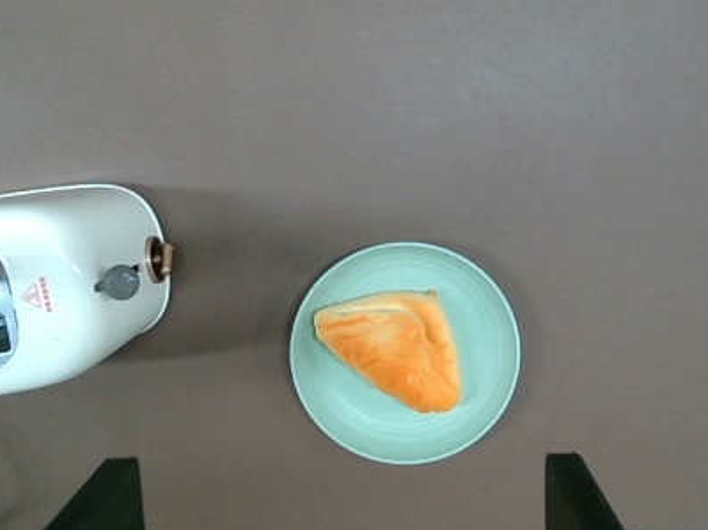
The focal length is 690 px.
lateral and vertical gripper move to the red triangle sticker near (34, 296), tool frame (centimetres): 22.8 to the left, 3.9 down
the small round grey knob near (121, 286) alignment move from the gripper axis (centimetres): 17.5 to the left, 3.5 down
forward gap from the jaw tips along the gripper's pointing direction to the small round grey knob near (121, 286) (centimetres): 30.4
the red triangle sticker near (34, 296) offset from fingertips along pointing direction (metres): 0.289
